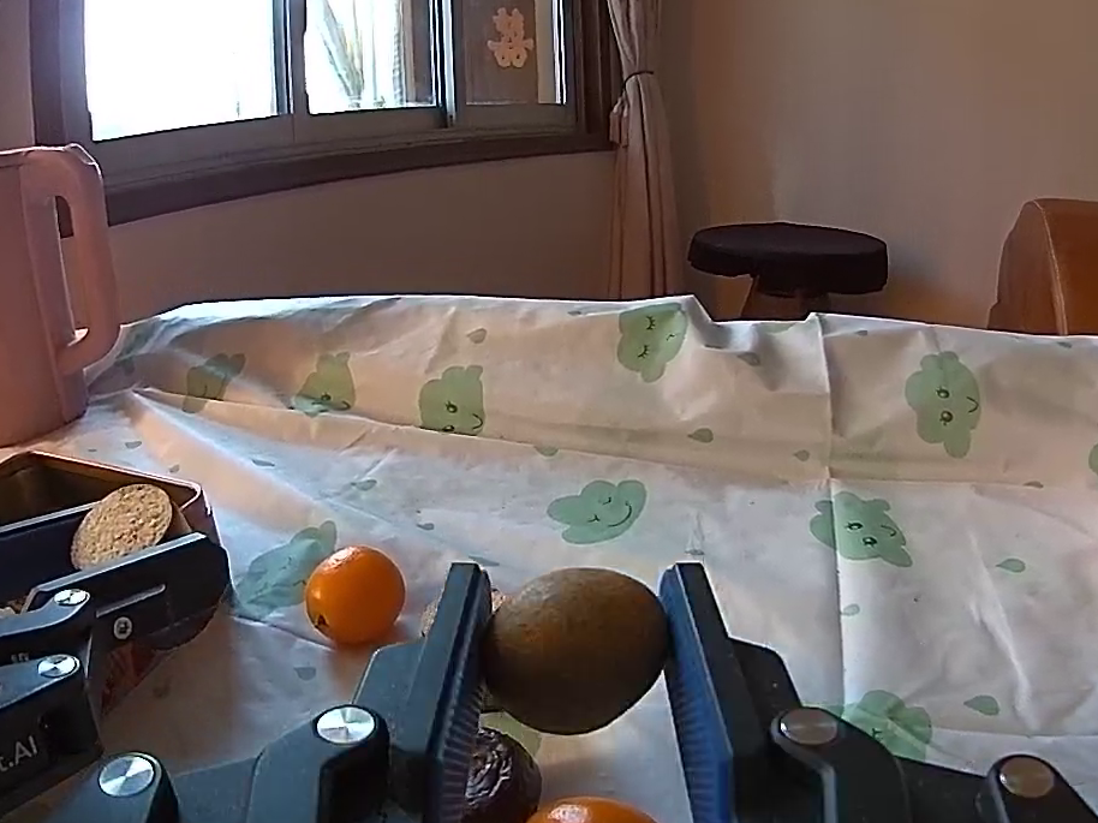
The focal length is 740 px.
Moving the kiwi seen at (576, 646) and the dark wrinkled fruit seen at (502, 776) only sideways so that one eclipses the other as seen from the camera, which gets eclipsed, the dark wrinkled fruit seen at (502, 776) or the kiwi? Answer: The dark wrinkled fruit.
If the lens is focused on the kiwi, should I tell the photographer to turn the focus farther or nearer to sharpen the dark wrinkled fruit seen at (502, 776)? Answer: Farther.
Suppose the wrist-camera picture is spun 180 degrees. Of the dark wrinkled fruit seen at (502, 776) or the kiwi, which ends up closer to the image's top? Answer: The dark wrinkled fruit.
